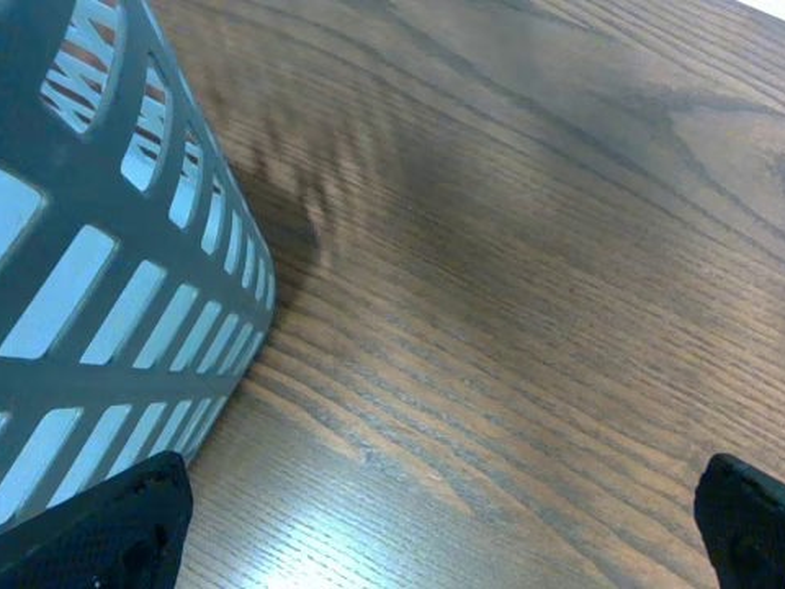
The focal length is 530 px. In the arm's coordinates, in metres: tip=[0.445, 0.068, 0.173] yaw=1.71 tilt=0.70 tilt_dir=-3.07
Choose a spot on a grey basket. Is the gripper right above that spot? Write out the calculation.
Grey basket: pixel (95, 277)
Spot straight below the gripper: (419, 448)
Gap right in the image: about -0.065 m
Gap up in the image: about 0.035 m
Image right, in the arm's axes = (cos(yaw), sin(yaw)) = (cos(1.71), sin(1.71)) = (-0.139, 0.990)
Image up, in the arm's axes = (-sin(yaw), cos(yaw)) = (-0.990, -0.139)
Move = gap right * image right + gap up * image up = -0.065 * (-0.139, 0.990) + 0.035 * (-0.990, -0.139) = (-0.026, -0.069) m
Target = tip + move = (0.445, 0.068) + (-0.026, -0.069) = (0.419, -0.001) m
Length of the move = sqrt((-0.026)^2 + (-0.069)^2) = 0.074 m
Lined up (within 0.02 m)? 0.074 >= 0.02, so no
